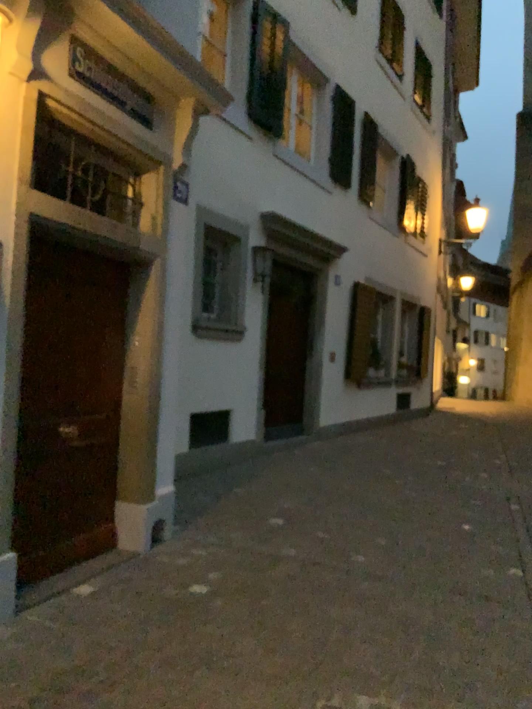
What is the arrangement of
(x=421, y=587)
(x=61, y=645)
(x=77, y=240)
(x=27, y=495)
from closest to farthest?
(x=61, y=645), (x=27, y=495), (x=77, y=240), (x=421, y=587)

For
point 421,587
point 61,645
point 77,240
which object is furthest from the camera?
point 421,587

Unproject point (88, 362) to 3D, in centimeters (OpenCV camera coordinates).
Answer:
(-105, 10, 353)

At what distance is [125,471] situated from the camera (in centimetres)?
377

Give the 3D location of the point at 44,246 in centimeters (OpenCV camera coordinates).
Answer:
(-112, -51, 303)

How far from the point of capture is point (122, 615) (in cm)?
287

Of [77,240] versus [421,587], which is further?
[421,587]

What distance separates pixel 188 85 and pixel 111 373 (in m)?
1.85

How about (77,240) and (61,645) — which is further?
(77,240)

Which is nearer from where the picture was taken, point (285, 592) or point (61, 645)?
point (61, 645)

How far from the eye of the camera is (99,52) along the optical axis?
3.14 m

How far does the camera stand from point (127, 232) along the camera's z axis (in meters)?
3.52

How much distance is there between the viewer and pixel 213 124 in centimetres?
466

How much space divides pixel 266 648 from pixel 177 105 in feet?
10.3

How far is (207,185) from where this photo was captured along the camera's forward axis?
16.1ft

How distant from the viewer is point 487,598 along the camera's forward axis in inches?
133

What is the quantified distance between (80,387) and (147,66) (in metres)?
1.89

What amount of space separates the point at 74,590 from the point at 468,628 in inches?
79.7

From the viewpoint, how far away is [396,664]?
261 centimetres

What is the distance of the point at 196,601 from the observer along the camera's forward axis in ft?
10.1

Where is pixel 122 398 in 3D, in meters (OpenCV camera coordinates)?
(-0.91, 0.33, 3.80)

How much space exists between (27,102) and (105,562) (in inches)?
99.6

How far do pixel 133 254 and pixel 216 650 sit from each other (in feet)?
7.50
